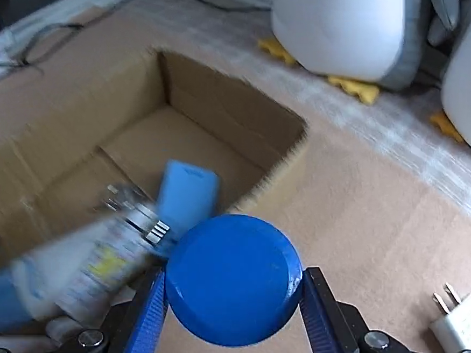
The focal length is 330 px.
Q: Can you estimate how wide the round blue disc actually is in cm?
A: 4.7 centimeters
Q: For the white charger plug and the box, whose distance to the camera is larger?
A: the box
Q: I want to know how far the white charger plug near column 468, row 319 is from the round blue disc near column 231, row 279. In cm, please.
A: 16.6 centimeters
